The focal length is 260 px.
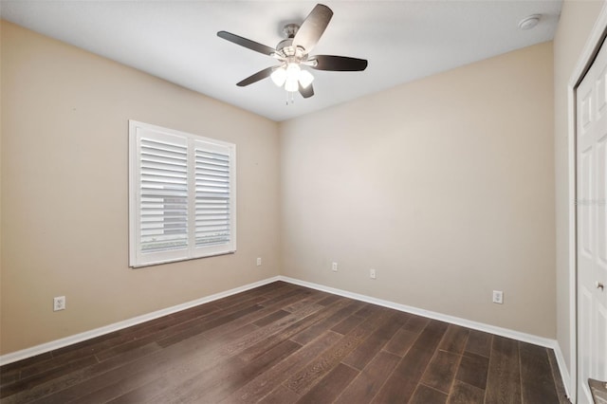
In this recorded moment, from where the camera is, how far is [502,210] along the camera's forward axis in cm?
260

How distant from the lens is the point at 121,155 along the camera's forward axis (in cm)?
282

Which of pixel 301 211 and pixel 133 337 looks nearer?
pixel 133 337

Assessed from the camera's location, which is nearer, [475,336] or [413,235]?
[475,336]

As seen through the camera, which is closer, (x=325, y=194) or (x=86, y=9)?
(x=86, y=9)

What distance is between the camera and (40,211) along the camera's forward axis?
2320mm

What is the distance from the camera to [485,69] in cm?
272

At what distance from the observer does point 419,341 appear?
8.22ft

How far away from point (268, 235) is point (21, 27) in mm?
3596

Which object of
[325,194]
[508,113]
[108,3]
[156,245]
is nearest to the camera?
[108,3]

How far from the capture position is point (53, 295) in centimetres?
238

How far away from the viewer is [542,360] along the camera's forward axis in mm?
2170

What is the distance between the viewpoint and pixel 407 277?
10.6ft

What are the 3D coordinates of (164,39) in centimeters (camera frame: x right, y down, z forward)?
(-129, -151, 241)

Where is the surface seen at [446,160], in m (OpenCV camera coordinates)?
(1.62, -0.47, 2.94)

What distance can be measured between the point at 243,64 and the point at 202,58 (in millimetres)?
417

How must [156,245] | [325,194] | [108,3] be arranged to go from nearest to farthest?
[108,3] < [156,245] < [325,194]

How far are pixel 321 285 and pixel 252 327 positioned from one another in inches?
59.7

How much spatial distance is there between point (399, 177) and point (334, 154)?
109 centimetres

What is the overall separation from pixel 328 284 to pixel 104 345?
9.02 ft

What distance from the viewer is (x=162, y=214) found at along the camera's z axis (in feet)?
10.3

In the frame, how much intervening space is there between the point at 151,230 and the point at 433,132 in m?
3.50

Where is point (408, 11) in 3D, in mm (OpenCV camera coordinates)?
(840, -1523, 2072)
